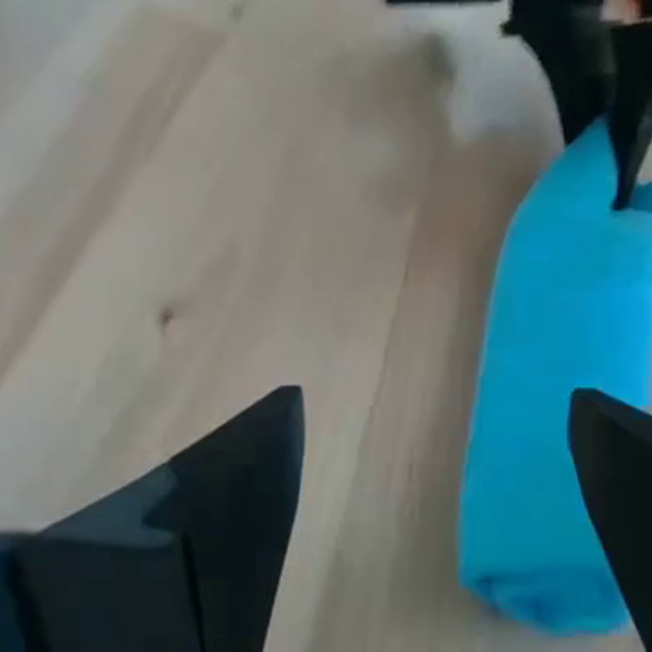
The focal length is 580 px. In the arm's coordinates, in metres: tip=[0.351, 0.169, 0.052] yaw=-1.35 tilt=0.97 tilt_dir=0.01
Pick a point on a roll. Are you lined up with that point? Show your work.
Roll: at (567, 426)
Where the gripper would land, going straight down: (346, 511)
Error right in the image ≈ 0.016 m
Error up in the image ≈ -0.007 m (measured in the arm's xy plane; from this camera angle, the point appears above the landing spot)
Image right, in the arm's axes = (cos(yaw), sin(yaw)) = (cos(-1.35), sin(-1.35)) = (0.219, -0.976)
Image up, in the arm's axes = (-sin(yaw), cos(yaw)) = (0.976, 0.219)
Move = error right × image right + error up × image up = 0.016 × (0.219, -0.976) + (-0.007) × (0.976, 0.219) = (-0.003, -0.017) m
New position = tip + move = (0.351, 0.169) + (-0.003, -0.017) = (0.348, 0.152) m
Length of the move = √((-0.003)² + (-0.017)²) = 0.017 m
Lined up (within 0.02 m)? 0.017 < 0.02, so yes
